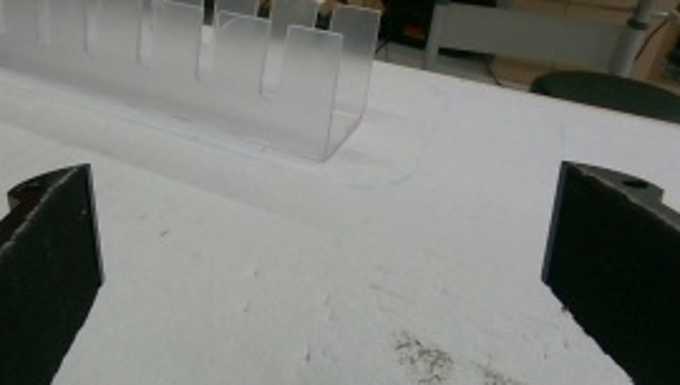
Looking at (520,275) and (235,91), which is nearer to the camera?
(520,275)

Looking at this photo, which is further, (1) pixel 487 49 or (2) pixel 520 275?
(1) pixel 487 49

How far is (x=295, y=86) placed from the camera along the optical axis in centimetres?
26.8

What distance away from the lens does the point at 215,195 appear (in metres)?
0.243

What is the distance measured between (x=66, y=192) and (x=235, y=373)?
0.314 feet

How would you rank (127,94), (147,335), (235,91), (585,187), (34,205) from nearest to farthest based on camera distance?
(34,205) → (585,187) → (147,335) → (235,91) → (127,94)

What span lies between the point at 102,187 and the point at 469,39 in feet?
5.781

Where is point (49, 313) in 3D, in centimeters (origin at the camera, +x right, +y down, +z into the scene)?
(-4.2, 1.8, 7.5)

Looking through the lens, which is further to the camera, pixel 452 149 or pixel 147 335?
pixel 452 149

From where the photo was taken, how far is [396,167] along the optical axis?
0.952ft

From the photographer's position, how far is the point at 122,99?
0.310 meters

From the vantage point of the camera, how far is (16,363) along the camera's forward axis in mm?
66

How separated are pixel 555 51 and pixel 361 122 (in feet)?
5.463

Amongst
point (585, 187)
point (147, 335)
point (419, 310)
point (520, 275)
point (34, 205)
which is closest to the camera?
point (34, 205)

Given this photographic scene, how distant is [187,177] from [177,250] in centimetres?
5.6

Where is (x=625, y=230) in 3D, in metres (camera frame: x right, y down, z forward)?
(0.043, 0.006, 0.089)

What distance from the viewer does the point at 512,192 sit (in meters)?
0.283

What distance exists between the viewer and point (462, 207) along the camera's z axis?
26.4 centimetres

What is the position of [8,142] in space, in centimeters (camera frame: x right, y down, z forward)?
(-16.7, -2.5, 25.6)

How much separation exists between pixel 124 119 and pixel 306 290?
0.543 feet

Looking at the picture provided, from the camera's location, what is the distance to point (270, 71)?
26.9 cm

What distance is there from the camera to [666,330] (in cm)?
8.3

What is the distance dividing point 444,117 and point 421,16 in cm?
253.4
